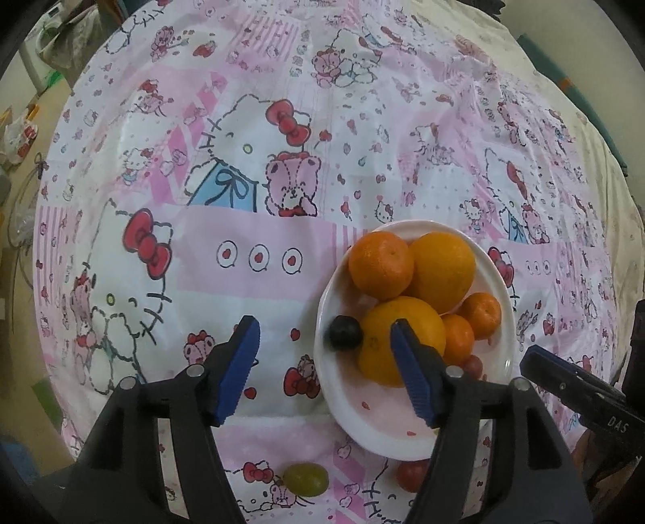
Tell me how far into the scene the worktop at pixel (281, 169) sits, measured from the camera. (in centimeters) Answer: Roughly 19 cm.
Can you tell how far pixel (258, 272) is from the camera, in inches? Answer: I'd say 6 in.
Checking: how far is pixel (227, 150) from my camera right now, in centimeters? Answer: The camera is 18 cm from pixel (227, 150).
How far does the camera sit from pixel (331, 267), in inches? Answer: Roughly 7 in.
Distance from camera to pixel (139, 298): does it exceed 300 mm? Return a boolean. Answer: False
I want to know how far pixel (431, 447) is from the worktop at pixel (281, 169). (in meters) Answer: 0.25 m
